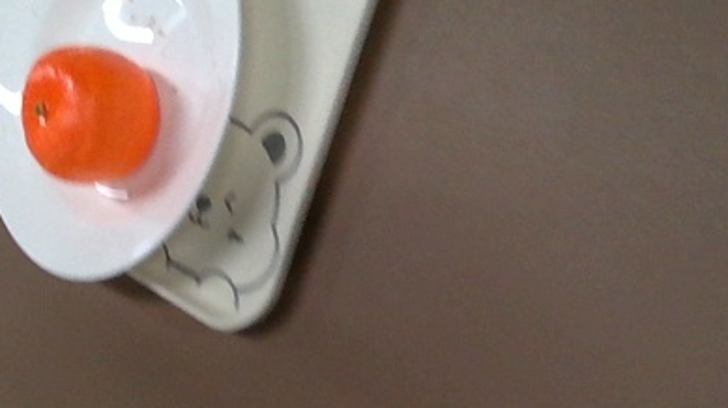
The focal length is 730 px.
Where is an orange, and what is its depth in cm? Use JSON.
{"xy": [88, 102], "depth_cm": 37.1}
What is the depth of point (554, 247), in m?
0.278
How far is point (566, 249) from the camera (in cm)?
27.5
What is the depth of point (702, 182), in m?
0.246
